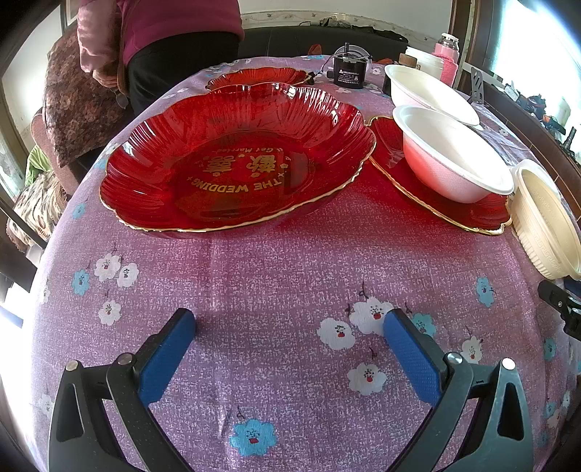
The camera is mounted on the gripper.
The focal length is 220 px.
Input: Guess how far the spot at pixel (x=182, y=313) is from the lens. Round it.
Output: about 10 cm
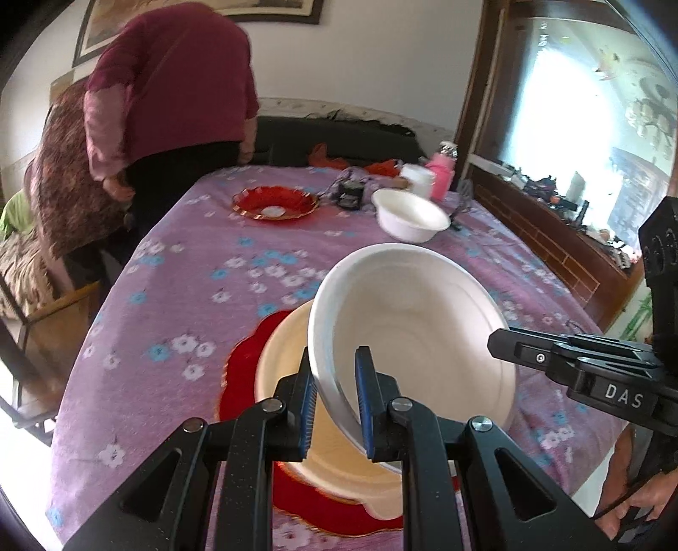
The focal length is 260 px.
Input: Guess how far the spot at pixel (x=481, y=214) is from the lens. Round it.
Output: about 71 cm
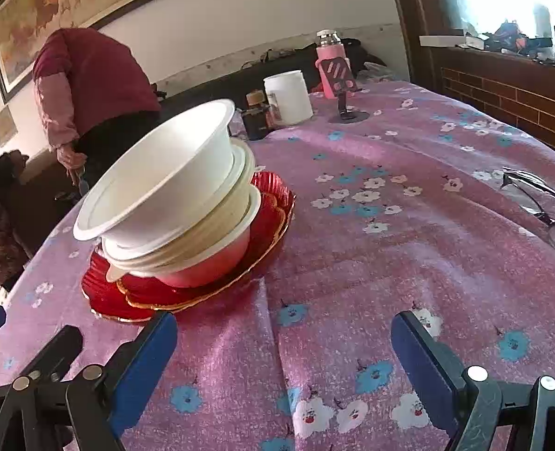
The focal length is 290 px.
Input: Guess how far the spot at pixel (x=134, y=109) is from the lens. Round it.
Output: about 80 cm
